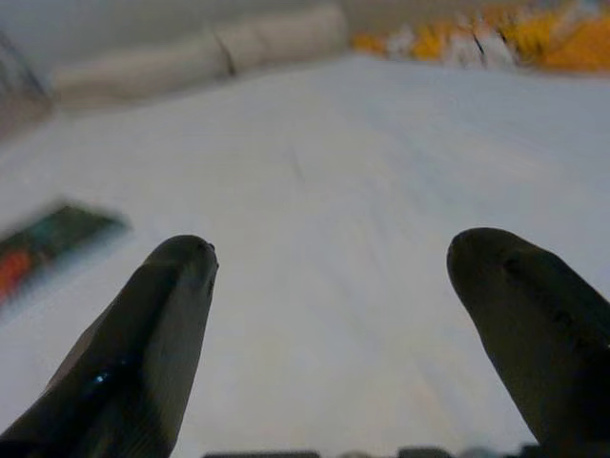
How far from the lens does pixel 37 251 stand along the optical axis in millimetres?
403

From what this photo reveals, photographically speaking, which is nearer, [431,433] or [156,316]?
[156,316]

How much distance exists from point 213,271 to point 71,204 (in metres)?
0.500

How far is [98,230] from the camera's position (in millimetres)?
426

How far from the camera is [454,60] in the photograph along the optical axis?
79.5 cm

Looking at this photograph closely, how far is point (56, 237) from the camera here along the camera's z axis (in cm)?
42.6

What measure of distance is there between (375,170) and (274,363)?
266 mm

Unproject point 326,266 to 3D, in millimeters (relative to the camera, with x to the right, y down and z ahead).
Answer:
(17, 32, 306)

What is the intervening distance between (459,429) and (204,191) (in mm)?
381

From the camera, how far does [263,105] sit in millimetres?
812

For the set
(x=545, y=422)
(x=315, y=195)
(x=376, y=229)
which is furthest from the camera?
(x=315, y=195)

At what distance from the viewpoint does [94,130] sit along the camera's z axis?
0.852 meters

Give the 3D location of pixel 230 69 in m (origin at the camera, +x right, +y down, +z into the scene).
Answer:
(-0.199, -0.418, 1.026)

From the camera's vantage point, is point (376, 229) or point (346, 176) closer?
point (376, 229)

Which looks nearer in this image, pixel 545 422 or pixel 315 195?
pixel 545 422

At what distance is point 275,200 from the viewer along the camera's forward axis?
42.0 centimetres

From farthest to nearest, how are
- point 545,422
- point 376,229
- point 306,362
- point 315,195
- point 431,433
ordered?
point 315,195
point 376,229
point 306,362
point 431,433
point 545,422

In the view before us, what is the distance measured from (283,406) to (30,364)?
0.635ft

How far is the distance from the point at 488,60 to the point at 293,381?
749 mm

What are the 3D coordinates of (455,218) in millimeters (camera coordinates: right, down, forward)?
(129, -7, 330)

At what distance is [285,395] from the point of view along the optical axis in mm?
218

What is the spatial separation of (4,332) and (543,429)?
370mm

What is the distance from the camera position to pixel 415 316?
0.247m
